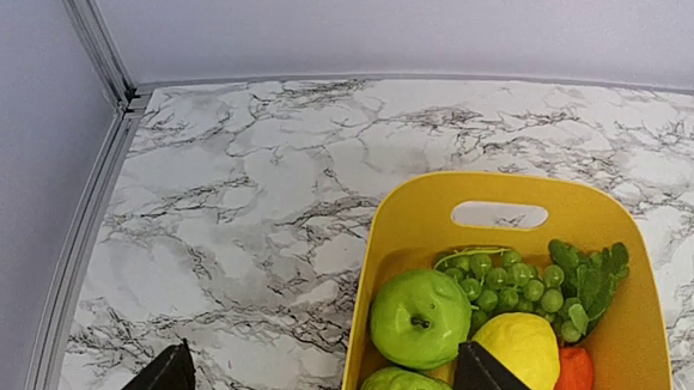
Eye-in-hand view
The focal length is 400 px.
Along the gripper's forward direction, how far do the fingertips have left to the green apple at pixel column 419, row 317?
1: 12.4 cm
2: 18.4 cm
1
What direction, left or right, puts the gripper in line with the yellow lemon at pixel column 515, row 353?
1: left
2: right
2
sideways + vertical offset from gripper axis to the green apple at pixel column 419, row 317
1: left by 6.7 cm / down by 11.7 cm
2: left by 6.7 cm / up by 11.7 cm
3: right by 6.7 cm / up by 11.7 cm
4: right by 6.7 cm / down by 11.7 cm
4
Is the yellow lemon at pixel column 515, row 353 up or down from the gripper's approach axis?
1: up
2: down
2
